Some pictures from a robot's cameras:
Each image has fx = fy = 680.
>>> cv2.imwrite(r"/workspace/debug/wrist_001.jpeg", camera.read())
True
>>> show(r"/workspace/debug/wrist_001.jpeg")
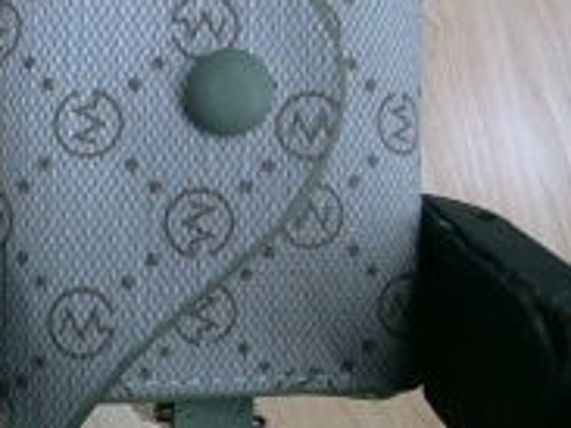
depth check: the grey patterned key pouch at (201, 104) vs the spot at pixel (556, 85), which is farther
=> spot at pixel (556, 85)
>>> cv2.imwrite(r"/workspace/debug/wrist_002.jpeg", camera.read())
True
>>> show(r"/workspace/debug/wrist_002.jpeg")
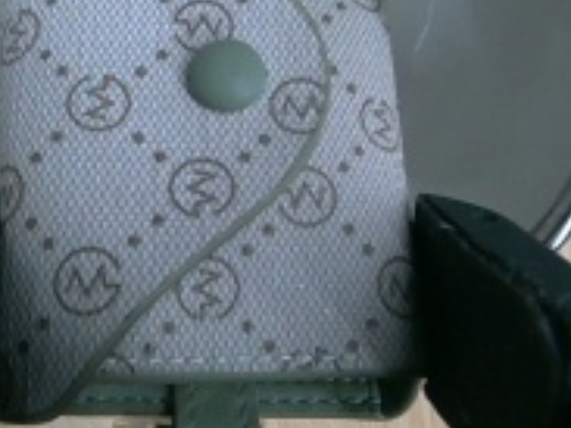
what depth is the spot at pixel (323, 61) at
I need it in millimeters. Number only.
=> 89
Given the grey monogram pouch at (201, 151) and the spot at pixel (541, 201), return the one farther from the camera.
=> spot at pixel (541, 201)
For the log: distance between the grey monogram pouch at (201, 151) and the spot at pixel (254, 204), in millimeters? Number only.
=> 9
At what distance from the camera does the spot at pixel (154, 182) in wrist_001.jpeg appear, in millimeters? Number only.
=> 82
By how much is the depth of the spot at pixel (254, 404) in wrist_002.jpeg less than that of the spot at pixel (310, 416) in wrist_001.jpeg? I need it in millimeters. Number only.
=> 216
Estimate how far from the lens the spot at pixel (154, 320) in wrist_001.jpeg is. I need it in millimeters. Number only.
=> 83
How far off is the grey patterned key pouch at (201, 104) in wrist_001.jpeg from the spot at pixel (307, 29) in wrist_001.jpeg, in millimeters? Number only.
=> 16
